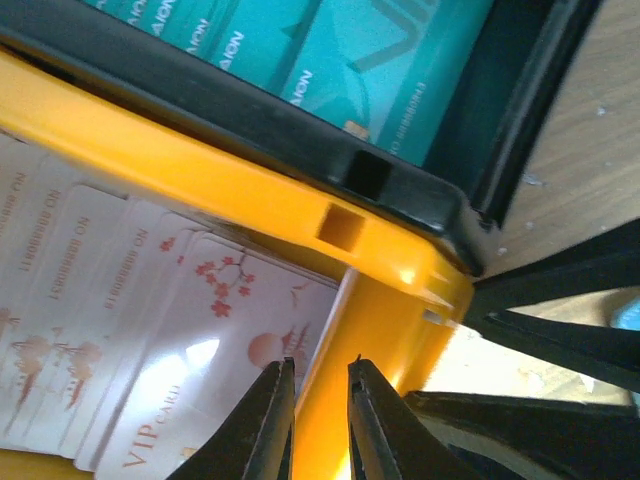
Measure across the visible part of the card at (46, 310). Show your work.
Physical size ≈ 1.3 cm
Endpoints: (27, 301), (68, 320)
Size in the image = √((68 − 27)² + (320 − 301)²) = 45 px
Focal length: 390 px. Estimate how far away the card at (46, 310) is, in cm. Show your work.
Distance from the camera = focal length × physical size / size in the image = 390 × 1.3 / 45 = 11.3 cm
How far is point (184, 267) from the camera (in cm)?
12.2
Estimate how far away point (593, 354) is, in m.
0.124
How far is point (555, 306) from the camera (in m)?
0.161
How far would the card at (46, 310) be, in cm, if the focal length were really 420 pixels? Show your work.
Distance from the camera = focal length × physical size / size in the image = 420 × 1.3 / 45 = 12.1 cm
